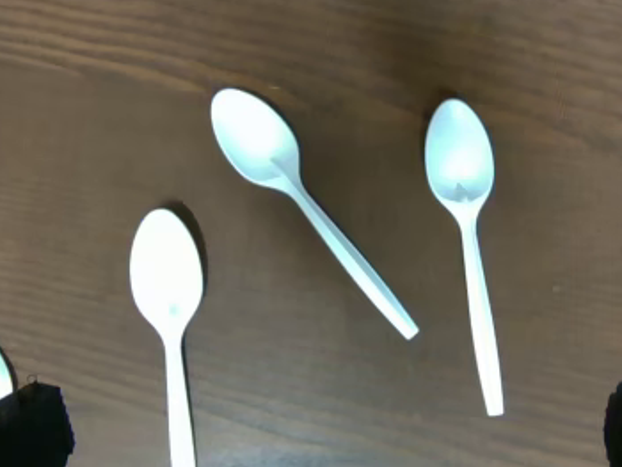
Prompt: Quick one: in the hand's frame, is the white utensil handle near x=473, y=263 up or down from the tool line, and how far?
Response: Down: 0.091 m.

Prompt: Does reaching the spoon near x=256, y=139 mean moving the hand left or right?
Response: Left.

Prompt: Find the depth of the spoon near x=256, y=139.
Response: Roughly 0.321 m.

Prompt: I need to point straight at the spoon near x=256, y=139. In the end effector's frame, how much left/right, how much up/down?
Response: Left: 0.040 m / down: 0.033 m.

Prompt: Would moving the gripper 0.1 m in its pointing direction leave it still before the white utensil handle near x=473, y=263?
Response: Yes.

